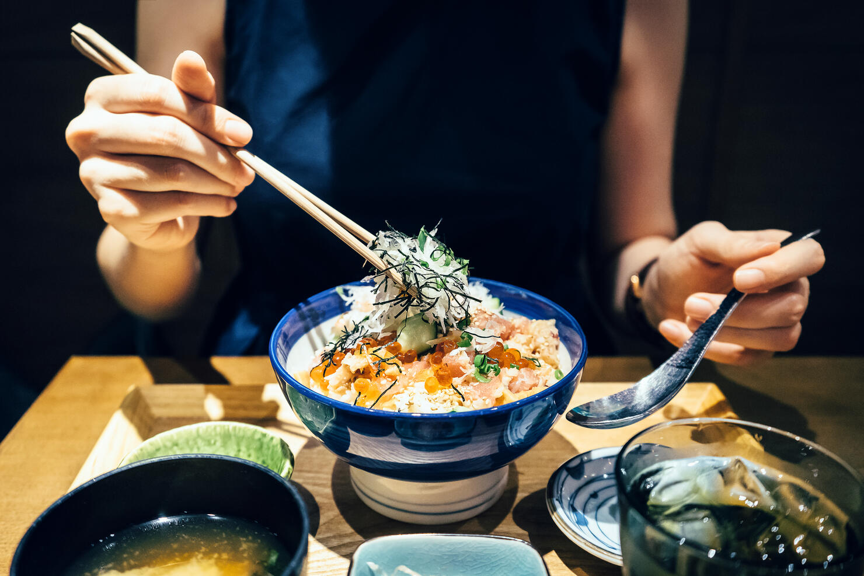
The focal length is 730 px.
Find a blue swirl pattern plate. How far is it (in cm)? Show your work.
Position in the image: (588, 502)
Opposite edges: (579, 454), (598, 557)
Size in the image = √((598 - 579)² + (557 - 454)²) = 105 px
Real size ≈ 5.0 cm
Depth = focal length · real size / size in the image = 730 · 5.0 / 105 = 34.8 cm
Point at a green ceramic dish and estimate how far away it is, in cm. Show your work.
Position in the image: (219, 444)
Opposite edges: (131, 451), (289, 448)
Size in the image = √((289 - 131)² + (451 - 448)²) = 158 px
Real size ≈ 8.4 cm
Depth = focal length · real size / size in the image = 730 · 8.4 / 158 = 38.8 cm
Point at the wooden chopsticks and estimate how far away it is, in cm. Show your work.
Position in the image: (248, 158)
Opposite edges: (72, 28), (417, 293)
Size in the image = √((417 - 72)² + (293 - 28)²) = 435 px
Real size ≈ 22.1 cm
Depth = focal length · real size / size in the image = 730 · 22.1 / 435 = 37.1 cm
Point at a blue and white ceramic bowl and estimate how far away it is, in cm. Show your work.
Position in the image: (422, 435)
Opposite edges: (291, 403), (547, 432)
Size in the image = √((547 - 291)² + (432 - 403)²) = 258 px
Real size ≈ 11.7 cm
Depth = focal length · real size / size in the image = 730 · 11.7 / 258 = 33.1 cm
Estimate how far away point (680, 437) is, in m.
0.307
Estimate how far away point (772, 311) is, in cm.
42.0
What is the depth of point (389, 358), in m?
0.363
